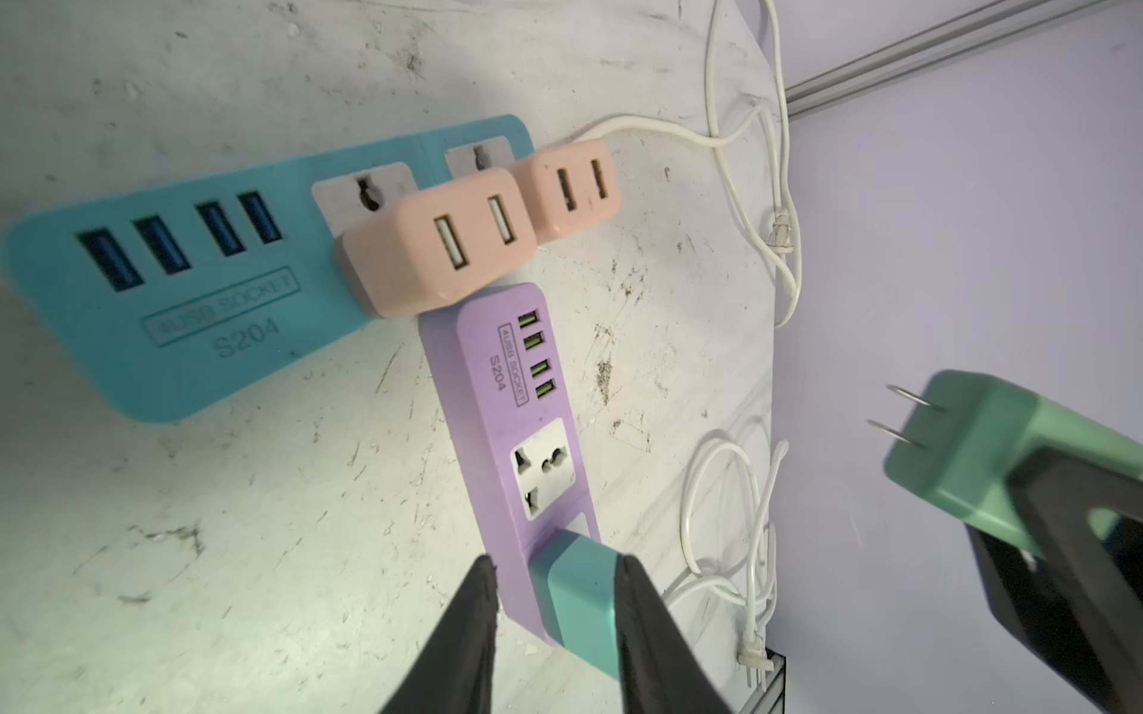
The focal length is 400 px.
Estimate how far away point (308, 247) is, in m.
0.12
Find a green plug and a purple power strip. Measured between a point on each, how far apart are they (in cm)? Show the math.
Green plug: pixel (978, 425), depth ≈ 12.0 cm
Purple power strip: pixel (486, 350), depth ≈ 16.3 cm
Difference across the image ≈ 15.7 cm
Depth difference = 16.3 - 12.0 = 4.3 cm
Straight-line distance = sqrt(difference across the image^2 + depth difference^2) = sqrt(15.7^2 + 4.3^2) = 16.3 cm
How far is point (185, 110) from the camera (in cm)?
12.1
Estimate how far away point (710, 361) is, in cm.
38.3
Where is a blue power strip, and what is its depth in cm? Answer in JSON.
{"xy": [184, 284], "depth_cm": 9.9}
